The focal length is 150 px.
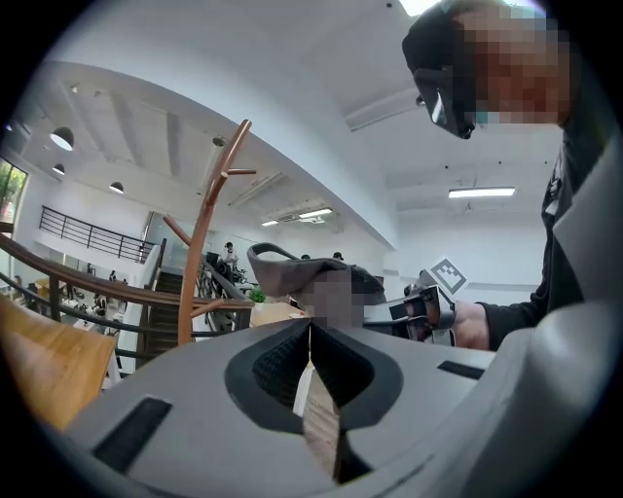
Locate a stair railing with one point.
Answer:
(97, 286)

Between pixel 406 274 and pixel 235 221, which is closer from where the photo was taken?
pixel 406 274

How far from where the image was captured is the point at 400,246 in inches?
141.75

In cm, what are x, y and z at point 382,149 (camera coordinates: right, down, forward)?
(121.4, -173.8, 215.3)

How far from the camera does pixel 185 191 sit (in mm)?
4442

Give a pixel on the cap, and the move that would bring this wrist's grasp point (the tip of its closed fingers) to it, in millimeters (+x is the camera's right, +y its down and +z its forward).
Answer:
(292, 272), offset (-28, -29, 35)

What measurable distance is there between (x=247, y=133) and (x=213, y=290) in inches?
83.18

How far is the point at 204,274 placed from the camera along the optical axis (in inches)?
110.79

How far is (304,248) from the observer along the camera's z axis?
5846 millimetres

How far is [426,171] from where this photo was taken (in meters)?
2.271

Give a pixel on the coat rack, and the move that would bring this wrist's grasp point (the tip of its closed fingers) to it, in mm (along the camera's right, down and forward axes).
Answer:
[196, 253], offset (-272, -41, 172)

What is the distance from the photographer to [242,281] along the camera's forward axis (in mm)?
2912

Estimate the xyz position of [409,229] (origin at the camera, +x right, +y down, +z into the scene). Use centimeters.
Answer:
(260.9, -51.8, 354.5)

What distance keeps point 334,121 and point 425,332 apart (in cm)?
231.4

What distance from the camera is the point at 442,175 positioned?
2.181 meters

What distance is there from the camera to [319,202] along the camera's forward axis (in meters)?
4.241

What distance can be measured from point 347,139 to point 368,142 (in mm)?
574

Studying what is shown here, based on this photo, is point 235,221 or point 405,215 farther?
point 235,221

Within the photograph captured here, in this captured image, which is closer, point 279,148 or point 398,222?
point 279,148

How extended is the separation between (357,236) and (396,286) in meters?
1.933
